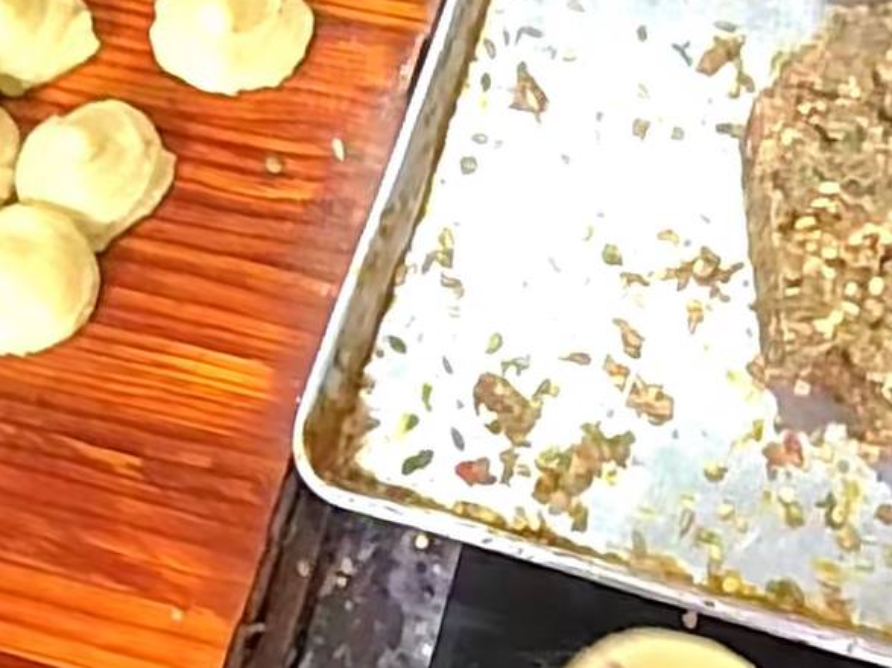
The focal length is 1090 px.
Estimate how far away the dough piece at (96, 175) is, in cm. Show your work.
Edges: (35, 127), (157, 208)
Physical size ≈ 8.2 cm
Size in pixels = √((157 - 35)² + (208 - 127)²) = 146 px
Depth = focal length × physical size / size in pixels = 1090 × 8.2 / 146 = 61.2 cm
